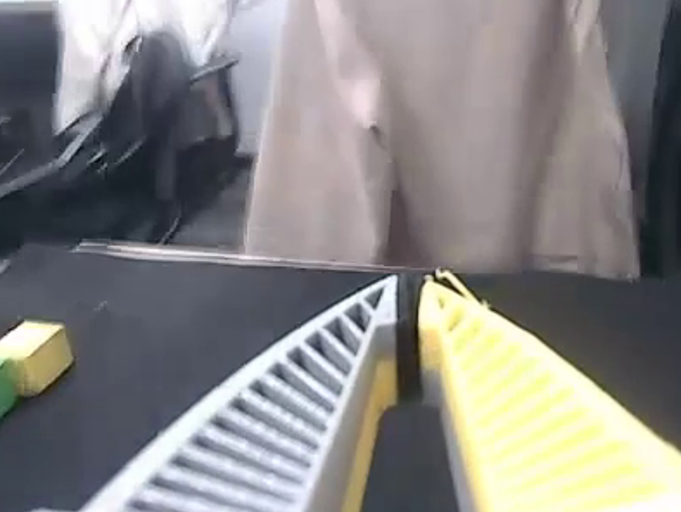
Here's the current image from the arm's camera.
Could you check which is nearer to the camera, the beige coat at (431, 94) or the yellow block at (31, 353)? Between the beige coat at (431, 94) and the yellow block at (31, 353), the one more in the foreground is the yellow block.
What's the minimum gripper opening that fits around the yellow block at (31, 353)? The width across the yellow block at (31, 353) works out to 3.9 cm.
